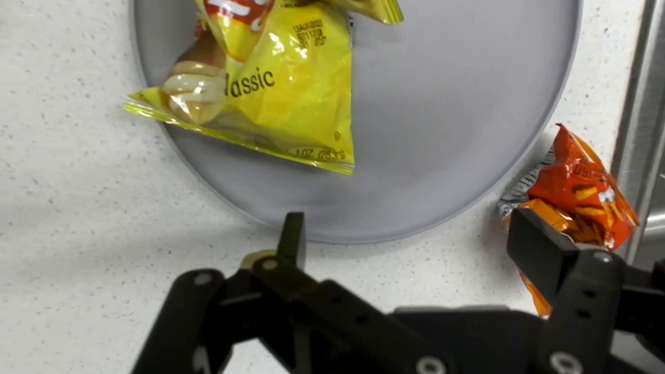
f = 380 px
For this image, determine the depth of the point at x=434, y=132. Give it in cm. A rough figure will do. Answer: It's about 27 cm away.
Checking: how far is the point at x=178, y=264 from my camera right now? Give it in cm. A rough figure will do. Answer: Looks like 29 cm.
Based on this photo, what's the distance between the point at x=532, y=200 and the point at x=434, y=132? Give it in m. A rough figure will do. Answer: 0.09 m
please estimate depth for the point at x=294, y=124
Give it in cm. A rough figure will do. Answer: 19 cm from the camera.
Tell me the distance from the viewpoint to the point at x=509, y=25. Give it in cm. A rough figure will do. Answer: Roughly 24 cm.
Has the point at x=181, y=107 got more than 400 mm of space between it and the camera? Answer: no
